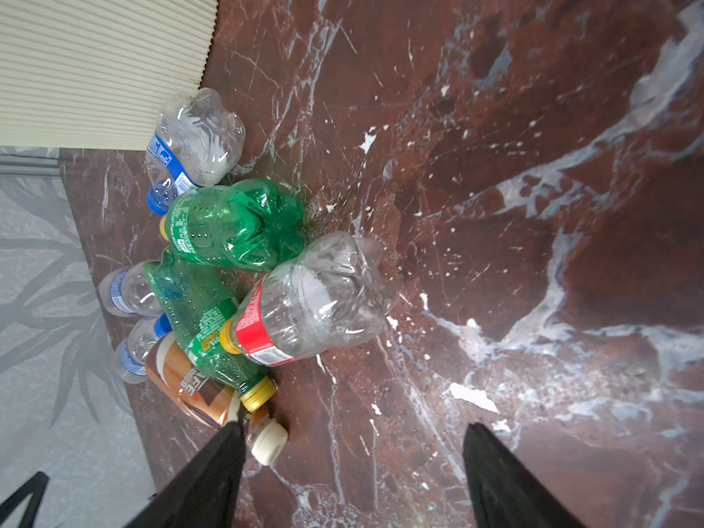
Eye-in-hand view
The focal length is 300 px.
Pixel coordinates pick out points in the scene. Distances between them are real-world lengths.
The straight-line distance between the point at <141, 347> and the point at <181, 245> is 8 in.
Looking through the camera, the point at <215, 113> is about 9 in away.
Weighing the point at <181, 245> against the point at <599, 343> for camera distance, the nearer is the point at <599, 343>.
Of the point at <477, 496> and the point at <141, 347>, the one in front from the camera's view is the point at <477, 496>.
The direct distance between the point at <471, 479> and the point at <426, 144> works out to 6 in.
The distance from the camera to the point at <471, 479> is 3 in.
